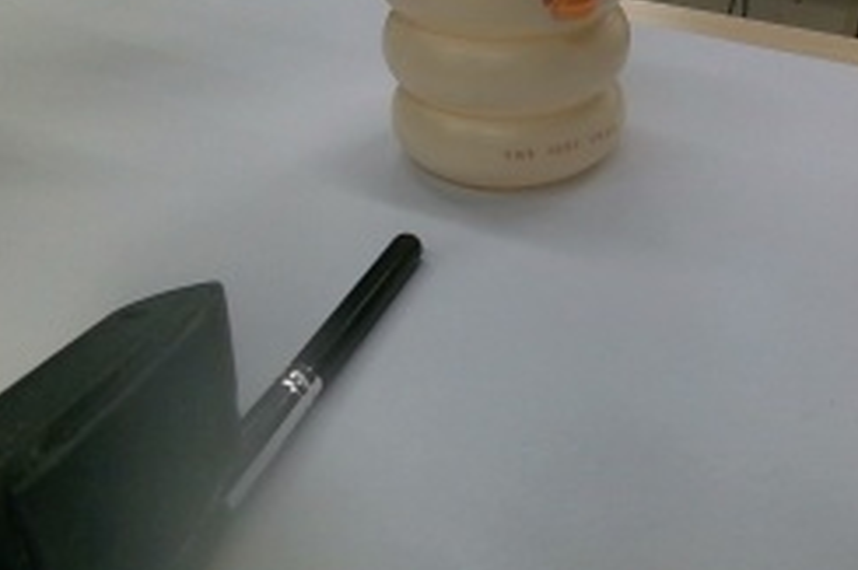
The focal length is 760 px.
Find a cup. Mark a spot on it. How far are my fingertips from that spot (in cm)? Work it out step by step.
Where the fingertips would meet: pixel (594, 300), depth ≈ 11.2 cm
Cup: pixel (506, 36), depth ≈ 27.5 cm
Ahead = object depth - fingertip depth = 27.5 - 11.2 = 16.3 cm
Right of the fingertips ≈ -1.9 cm
Down from the fingertips ≈ -8.6 cm
Distance = sqrt(ahead^2 + right^2 + down^2) = sqrt(16.3^2 + (-1.9)^2 + (-8.6)^2) = 18.5 cm
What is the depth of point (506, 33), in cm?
27.3
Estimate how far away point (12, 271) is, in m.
0.274
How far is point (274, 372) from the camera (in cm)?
23.2
